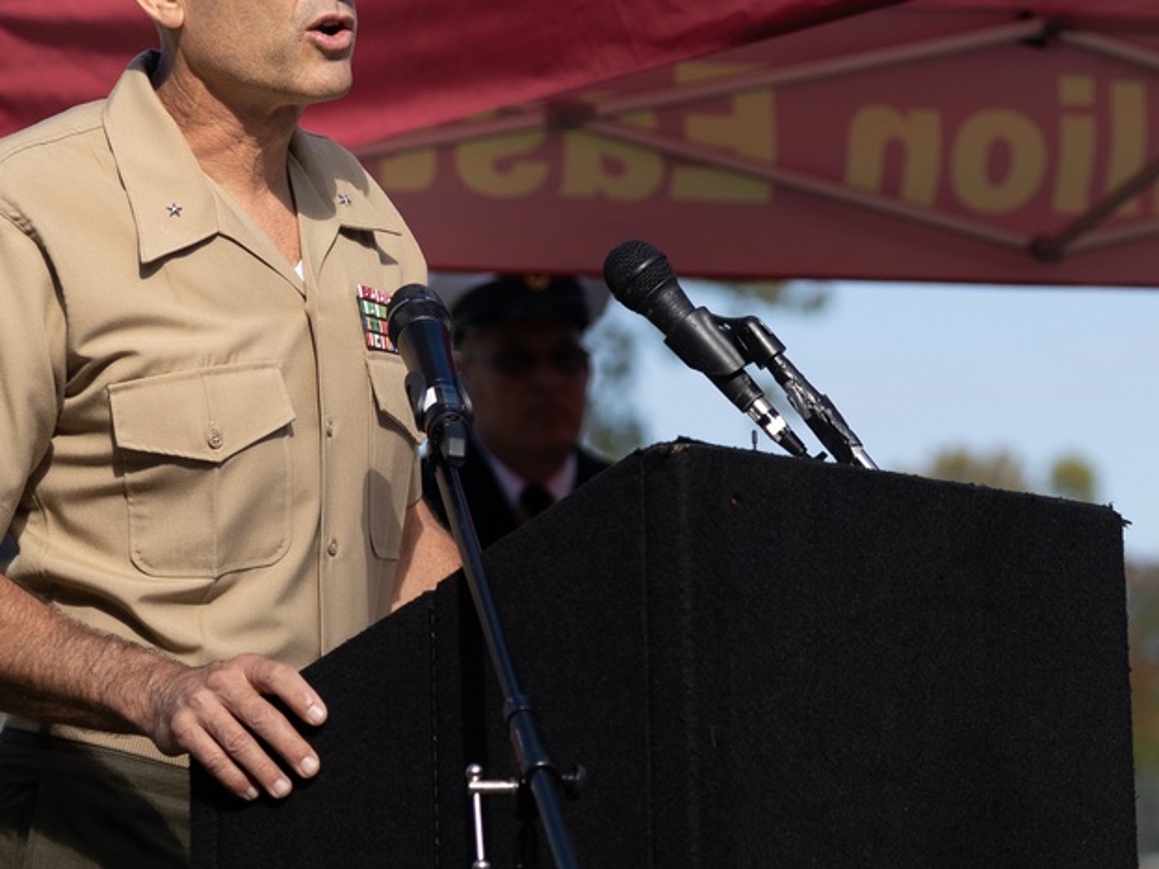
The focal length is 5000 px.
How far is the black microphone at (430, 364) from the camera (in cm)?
445.1
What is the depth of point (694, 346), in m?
4.71
